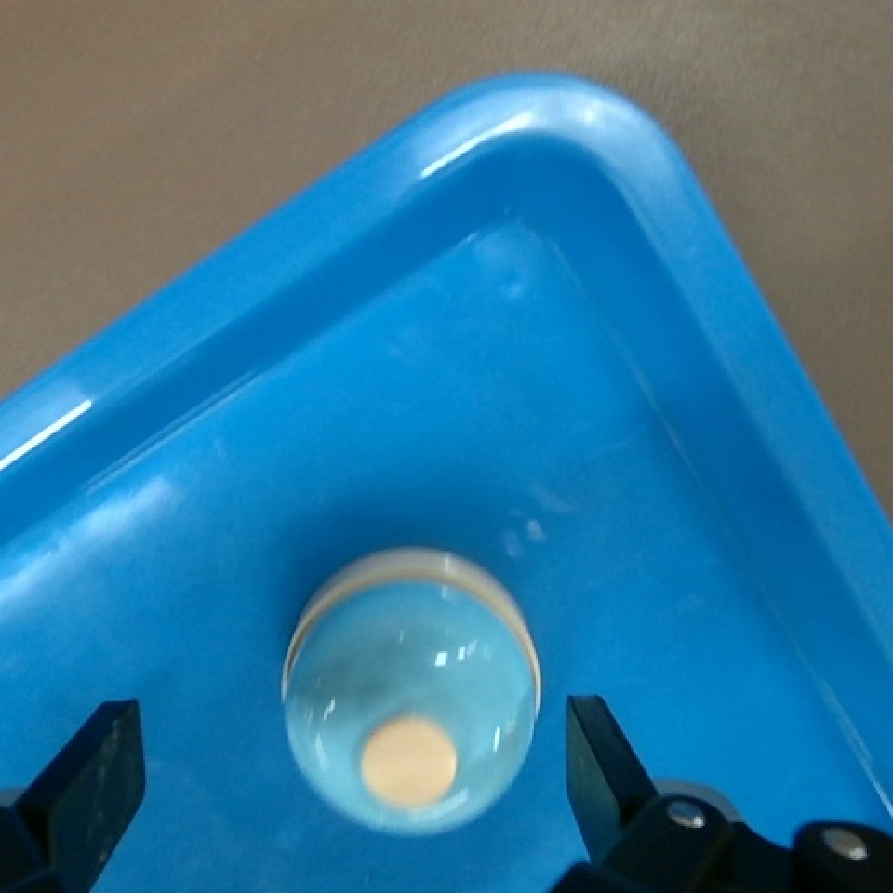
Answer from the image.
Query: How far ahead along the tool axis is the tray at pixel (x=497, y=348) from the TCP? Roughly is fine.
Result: 0.02 meters.
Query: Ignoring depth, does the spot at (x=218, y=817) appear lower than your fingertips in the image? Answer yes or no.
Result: Yes.
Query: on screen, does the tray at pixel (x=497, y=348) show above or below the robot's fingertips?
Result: Above.
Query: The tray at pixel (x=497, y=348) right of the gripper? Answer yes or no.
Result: Yes.
